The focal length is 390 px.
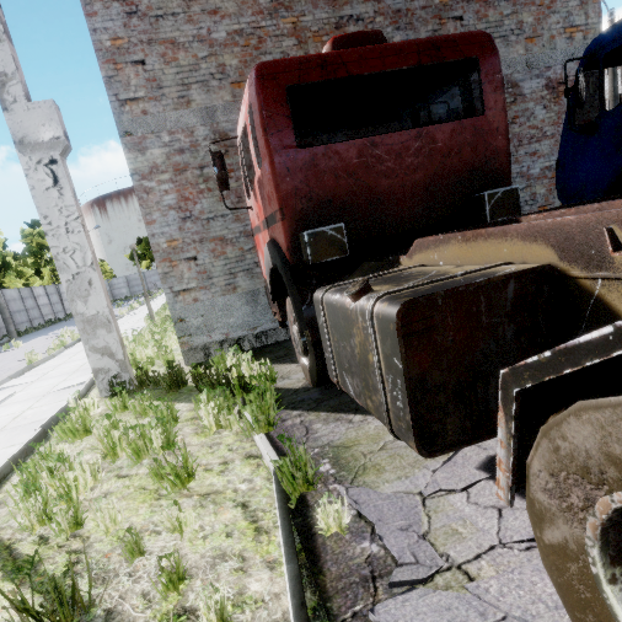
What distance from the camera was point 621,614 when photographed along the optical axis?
1.27 meters

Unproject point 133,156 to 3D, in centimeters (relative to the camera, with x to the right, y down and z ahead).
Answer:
(-329, -281, 729)

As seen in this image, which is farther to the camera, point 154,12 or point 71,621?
point 154,12

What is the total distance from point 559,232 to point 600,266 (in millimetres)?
249

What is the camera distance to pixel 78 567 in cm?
252

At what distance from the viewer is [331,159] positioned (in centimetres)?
432

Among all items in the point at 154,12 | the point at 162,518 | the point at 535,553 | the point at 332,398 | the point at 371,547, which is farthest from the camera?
the point at 154,12

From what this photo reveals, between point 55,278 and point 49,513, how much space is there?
5169 centimetres

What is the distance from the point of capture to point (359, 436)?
11.9ft

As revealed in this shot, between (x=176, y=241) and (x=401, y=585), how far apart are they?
23.0 ft

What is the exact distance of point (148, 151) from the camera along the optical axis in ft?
24.1

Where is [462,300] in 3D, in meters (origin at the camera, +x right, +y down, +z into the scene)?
(0.71, -0.04, 1.93)

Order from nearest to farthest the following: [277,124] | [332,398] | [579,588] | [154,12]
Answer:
1. [579,588]
2. [277,124]
3. [332,398]
4. [154,12]

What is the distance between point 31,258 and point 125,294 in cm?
2015

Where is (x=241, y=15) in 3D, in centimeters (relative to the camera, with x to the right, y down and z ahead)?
(-131, -537, 759)

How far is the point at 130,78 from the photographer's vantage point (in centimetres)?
717

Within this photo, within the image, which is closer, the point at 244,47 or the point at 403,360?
the point at 403,360

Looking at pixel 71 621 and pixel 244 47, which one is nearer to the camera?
pixel 71 621

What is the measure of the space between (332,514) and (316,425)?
158 centimetres

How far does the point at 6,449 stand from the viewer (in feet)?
16.7

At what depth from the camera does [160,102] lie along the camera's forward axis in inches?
289

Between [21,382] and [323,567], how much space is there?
10613mm

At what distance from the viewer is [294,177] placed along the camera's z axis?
4.24 meters
